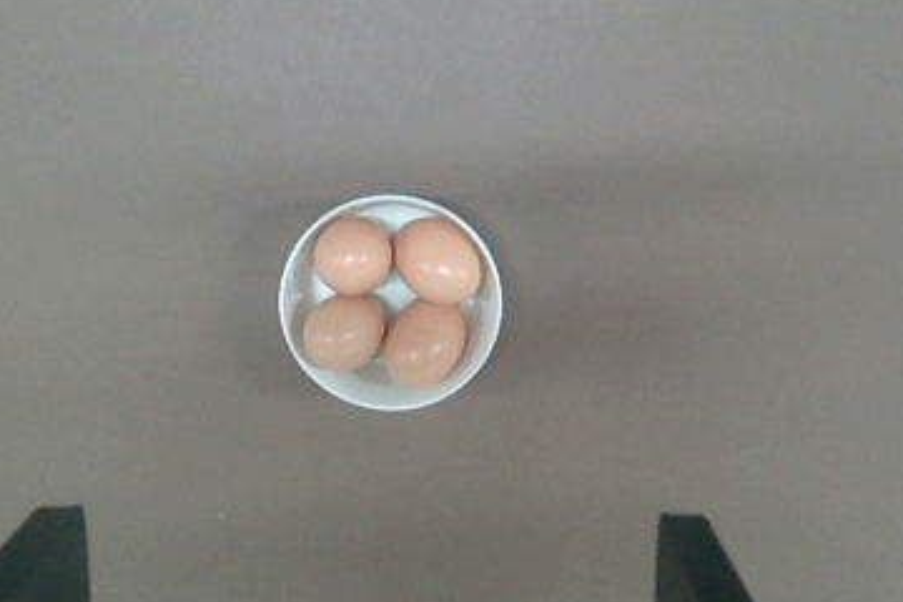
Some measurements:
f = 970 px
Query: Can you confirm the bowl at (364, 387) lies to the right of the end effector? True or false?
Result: False.
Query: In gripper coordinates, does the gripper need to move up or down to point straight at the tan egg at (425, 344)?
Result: Down.
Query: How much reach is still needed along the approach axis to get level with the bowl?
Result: Roughly 0.360 m.
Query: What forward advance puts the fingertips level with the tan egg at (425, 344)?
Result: Roughly 0.351 m.
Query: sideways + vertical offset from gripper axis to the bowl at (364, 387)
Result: Left by 0.030 m, down by 0.094 m.
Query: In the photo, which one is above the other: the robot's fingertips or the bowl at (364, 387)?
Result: The bowl at (364, 387).
